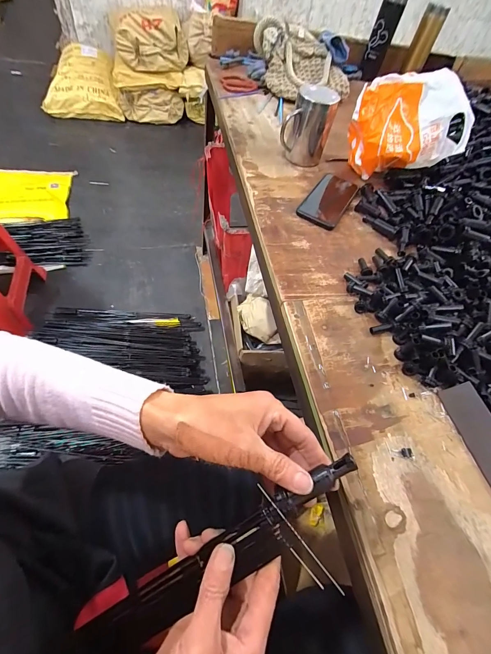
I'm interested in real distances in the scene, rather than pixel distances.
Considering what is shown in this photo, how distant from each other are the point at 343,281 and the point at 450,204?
0.894ft

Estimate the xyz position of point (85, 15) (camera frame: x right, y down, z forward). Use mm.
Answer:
(-964, -1873, 1858)

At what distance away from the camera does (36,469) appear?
1.334 ft

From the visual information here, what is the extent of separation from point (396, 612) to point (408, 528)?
0.068 metres

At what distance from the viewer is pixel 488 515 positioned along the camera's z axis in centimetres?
31.9

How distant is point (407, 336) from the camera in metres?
0.420

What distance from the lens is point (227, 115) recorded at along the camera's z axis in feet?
2.354

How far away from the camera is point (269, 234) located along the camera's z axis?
20.13 inches

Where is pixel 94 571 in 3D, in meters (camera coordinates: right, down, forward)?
(-0.157, 0.254, 0.321)

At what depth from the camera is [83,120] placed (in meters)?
1.867

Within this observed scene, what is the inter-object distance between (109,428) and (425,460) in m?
0.333

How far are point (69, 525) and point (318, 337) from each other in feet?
1.210

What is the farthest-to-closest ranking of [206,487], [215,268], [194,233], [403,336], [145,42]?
[145,42]
[194,233]
[215,268]
[403,336]
[206,487]

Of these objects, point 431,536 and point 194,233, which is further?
point 194,233

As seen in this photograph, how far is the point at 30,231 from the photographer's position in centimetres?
130.7

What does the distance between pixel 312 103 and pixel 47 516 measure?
2.408 ft

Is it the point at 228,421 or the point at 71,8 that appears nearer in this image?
the point at 228,421

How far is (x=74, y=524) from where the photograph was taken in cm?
34.9

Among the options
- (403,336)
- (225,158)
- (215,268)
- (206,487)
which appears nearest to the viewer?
(206,487)

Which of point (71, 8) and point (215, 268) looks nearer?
point (215, 268)

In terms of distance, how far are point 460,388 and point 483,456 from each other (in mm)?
78

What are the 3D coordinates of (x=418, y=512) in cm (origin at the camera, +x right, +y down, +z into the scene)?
(17.6, 18.9, 31.5)

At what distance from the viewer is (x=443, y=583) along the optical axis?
0.932ft
